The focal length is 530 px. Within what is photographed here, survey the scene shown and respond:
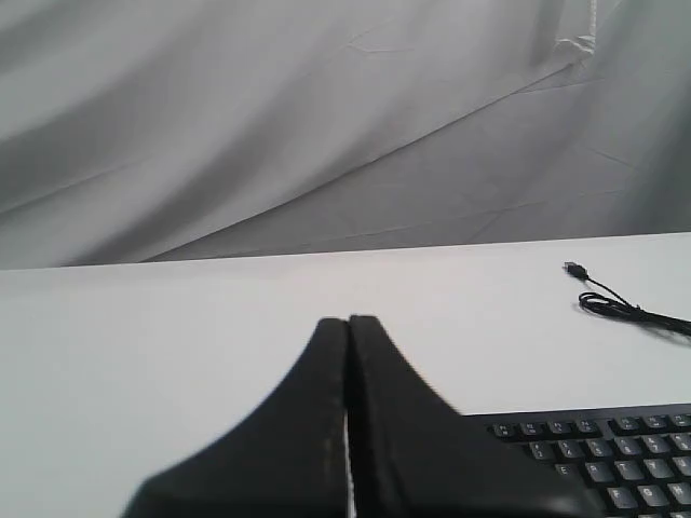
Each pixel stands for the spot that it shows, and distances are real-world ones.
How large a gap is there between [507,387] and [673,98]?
549 millimetres

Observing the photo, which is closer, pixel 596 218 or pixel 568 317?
pixel 568 317

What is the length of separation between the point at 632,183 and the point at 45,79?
77.5 cm

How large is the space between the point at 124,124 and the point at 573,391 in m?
0.612

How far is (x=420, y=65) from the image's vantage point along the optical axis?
64.9 centimetres

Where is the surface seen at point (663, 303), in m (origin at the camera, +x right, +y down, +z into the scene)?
(0.228, 0.049, 0.383)

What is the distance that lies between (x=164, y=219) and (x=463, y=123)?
0.431 m

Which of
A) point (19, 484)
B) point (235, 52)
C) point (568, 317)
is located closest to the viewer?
point (19, 484)

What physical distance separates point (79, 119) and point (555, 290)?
1.980 ft

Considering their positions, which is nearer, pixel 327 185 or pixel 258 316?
pixel 258 316

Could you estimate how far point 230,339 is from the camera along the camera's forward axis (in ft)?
1.313

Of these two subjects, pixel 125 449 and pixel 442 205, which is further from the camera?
pixel 442 205

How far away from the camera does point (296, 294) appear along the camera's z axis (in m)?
0.447

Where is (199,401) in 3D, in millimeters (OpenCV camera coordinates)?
(-93, 107, 344)

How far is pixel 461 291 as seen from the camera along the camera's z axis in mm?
418

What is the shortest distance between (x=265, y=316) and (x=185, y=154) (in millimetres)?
367

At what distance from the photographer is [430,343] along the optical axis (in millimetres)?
365

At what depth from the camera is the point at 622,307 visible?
37.0 centimetres

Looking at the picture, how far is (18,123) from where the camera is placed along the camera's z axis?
688 mm

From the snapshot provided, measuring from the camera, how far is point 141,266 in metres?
0.512

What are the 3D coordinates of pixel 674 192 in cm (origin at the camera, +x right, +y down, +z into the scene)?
(44.9, -5.8, 73.0)

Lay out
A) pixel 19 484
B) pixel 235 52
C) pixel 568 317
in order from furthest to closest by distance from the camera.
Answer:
1. pixel 235 52
2. pixel 568 317
3. pixel 19 484

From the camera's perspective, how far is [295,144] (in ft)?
2.288
